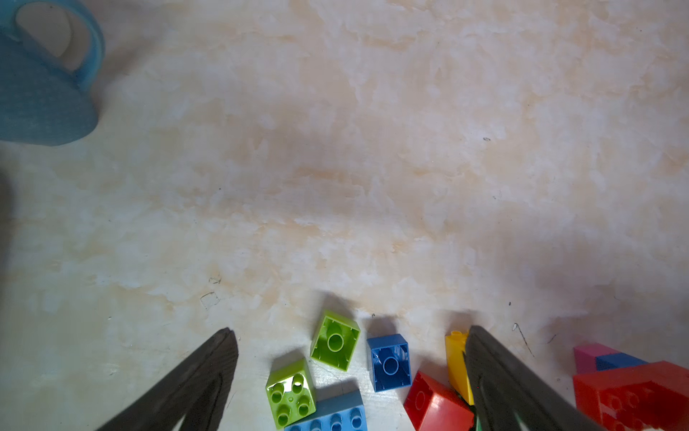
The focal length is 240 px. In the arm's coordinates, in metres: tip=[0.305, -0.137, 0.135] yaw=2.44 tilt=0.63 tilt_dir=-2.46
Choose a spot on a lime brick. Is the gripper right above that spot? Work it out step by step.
Lime brick: pixel (334, 340)
Where the gripper would land: (328, 288)
Error right in the image ≈ 0.005 m
Error up in the image ≈ -0.037 m
Image right, in the arm's axes = (cos(yaw), sin(yaw)) = (cos(2.44), sin(2.44)) = (-0.764, 0.645)
Image up, in the arm's axes = (-sin(yaw), cos(yaw)) = (-0.645, -0.764)
Move = error right · image right + error up · image up = 0.005 · (-0.764, 0.645) + (-0.037) · (-0.645, -0.764) = (0.020, 0.031) m
Goal = tip + move = (0.305, -0.137) + (0.020, 0.031) = (0.325, -0.106) m
Length of the move = √(0.020² + 0.031²) = 0.037 m
Lined up (within 0.02 m)? 0.037 ≥ 0.02, so no
